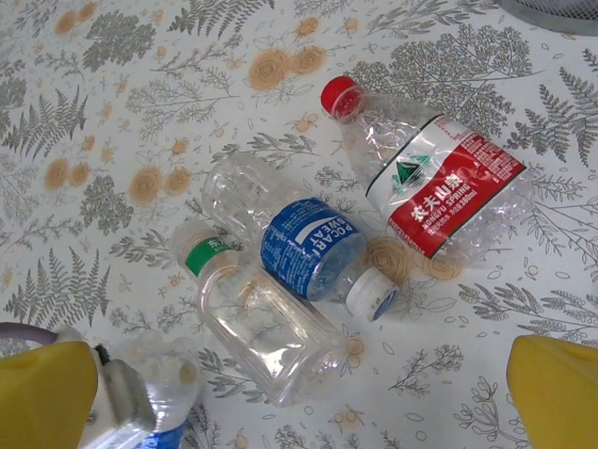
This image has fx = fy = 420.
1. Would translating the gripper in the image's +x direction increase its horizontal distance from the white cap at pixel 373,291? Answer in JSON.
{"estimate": false}
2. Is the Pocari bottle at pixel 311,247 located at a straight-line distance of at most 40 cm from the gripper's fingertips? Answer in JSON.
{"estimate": true}
